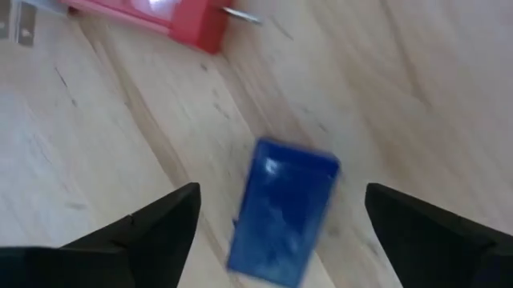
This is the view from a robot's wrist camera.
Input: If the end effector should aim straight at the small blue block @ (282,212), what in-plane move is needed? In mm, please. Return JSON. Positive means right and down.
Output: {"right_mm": 0, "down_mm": 9}
